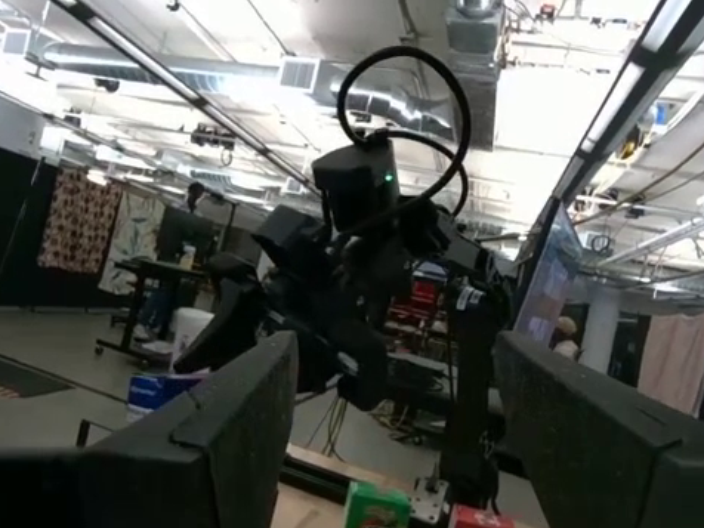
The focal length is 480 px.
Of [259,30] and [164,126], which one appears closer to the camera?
[259,30]

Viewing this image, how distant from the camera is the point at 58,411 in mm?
2947

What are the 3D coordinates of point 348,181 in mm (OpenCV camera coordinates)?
(-3, -62, 361)

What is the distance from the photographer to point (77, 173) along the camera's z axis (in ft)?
17.168

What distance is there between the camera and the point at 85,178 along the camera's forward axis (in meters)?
5.314

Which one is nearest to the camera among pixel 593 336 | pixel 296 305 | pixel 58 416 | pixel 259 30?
pixel 296 305

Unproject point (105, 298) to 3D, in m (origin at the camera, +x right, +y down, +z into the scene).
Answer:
(-2.948, 0.408, 5.724)

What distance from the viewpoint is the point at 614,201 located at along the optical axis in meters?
4.691

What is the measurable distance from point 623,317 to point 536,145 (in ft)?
7.389

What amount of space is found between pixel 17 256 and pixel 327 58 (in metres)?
3.764

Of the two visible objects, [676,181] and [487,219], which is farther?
[487,219]

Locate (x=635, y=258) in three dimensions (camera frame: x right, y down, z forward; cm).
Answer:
(298.5, -6.2, 500.2)

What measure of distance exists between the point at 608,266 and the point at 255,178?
400.9cm

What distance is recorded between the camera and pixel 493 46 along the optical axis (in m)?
2.920

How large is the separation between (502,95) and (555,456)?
4000 millimetres

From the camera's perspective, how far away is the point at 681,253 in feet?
15.827

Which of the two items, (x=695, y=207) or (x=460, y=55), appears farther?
(x=695, y=207)

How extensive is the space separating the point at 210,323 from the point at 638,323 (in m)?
5.732

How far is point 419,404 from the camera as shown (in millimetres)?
1219

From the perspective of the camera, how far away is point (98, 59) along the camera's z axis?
4.205 metres

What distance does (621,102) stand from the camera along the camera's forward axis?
227.4 cm

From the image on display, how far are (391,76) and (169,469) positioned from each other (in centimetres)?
409.3

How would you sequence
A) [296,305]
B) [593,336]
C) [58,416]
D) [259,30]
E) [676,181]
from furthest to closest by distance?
[593,336] → [676,181] → [259,30] → [58,416] → [296,305]
